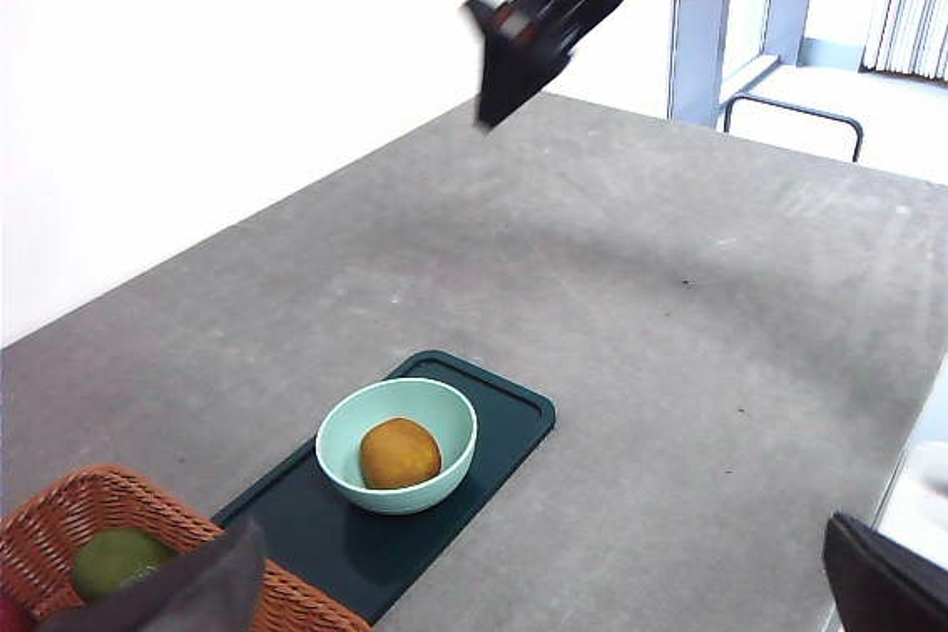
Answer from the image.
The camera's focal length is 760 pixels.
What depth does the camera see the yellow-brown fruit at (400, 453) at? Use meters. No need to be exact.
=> 0.57 m
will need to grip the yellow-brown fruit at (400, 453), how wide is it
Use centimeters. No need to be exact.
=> 6 cm
